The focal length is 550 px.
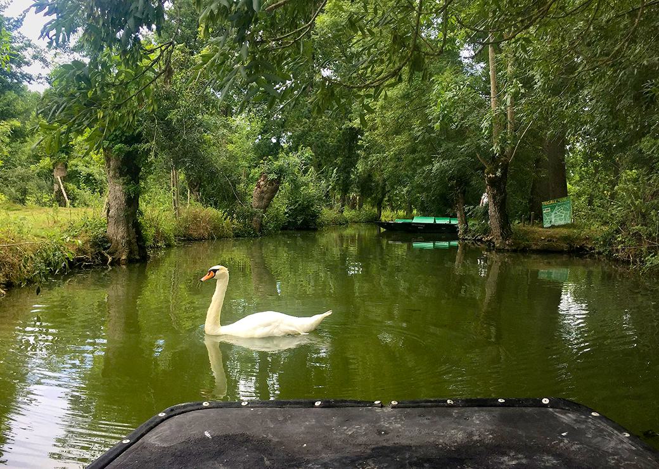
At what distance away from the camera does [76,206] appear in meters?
19.5

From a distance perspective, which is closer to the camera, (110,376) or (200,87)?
(110,376)

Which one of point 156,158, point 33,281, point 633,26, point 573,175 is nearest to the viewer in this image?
point 633,26

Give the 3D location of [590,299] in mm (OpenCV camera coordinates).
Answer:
(4865, 1212, 10195)

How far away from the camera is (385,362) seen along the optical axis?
6.26 meters

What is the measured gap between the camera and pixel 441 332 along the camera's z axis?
25.1ft

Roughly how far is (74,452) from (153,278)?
8.89 metres

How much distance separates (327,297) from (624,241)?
8.91m

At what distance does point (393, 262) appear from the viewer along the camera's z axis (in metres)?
16.8

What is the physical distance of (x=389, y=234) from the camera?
33.0 meters

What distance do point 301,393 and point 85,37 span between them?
346 cm

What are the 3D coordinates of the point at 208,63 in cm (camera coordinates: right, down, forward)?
(-78, -111, 355)

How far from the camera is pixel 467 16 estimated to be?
298 inches

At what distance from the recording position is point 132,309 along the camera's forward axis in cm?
905

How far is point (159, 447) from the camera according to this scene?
2488mm

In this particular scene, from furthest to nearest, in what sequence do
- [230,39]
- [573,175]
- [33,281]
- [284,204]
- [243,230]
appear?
[573,175], [284,204], [243,230], [33,281], [230,39]

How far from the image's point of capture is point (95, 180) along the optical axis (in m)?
25.0

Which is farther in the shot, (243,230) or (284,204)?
(284,204)

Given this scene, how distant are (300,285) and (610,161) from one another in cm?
1139

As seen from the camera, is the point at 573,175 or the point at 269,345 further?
the point at 573,175

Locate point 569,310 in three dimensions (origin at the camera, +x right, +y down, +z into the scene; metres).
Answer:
(4.05, 1.28, 9.23)

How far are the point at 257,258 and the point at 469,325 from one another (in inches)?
400

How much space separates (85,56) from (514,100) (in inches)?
598
